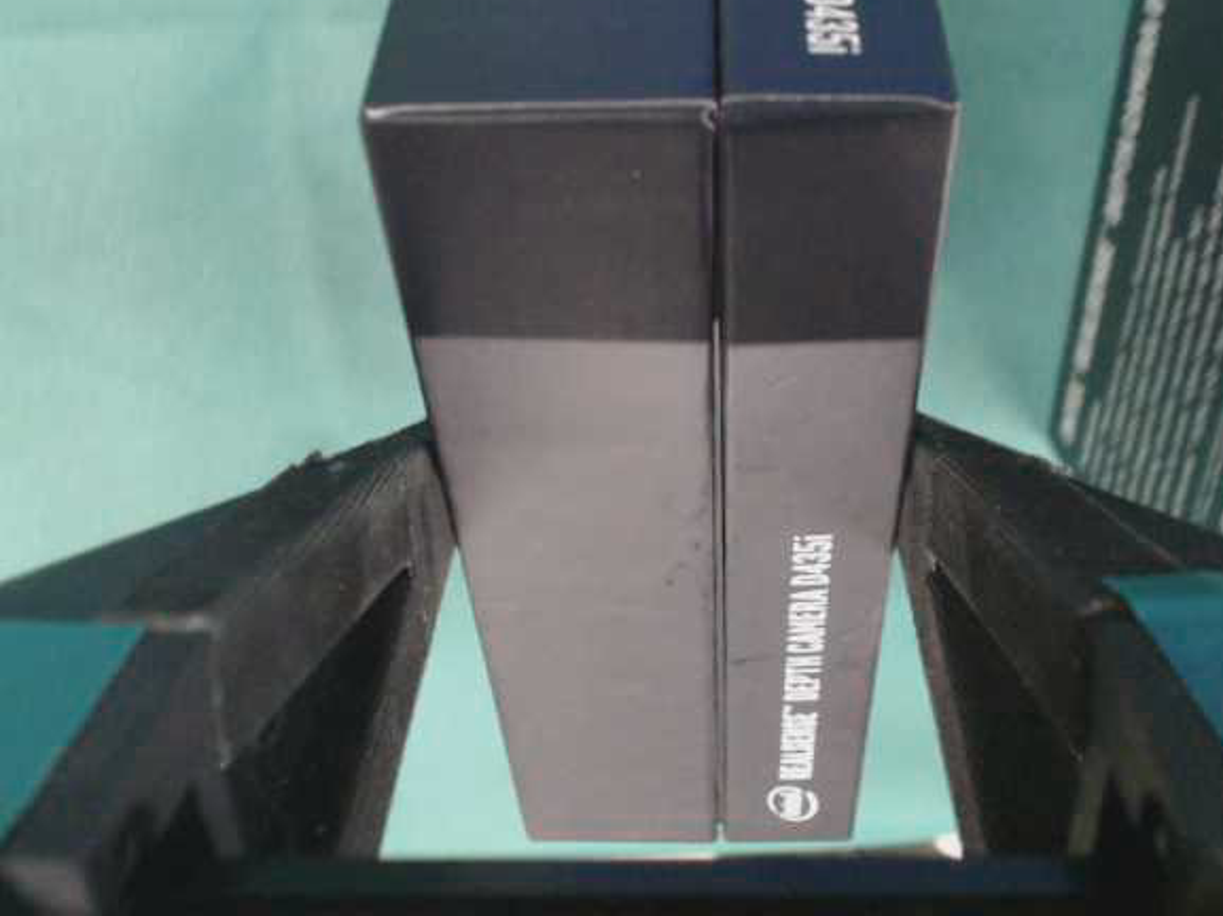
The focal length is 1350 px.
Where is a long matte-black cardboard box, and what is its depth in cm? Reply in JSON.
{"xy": [539, 111], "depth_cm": 11.5}
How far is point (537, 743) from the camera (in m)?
0.18
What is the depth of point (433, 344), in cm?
13.4
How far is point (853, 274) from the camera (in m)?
0.13
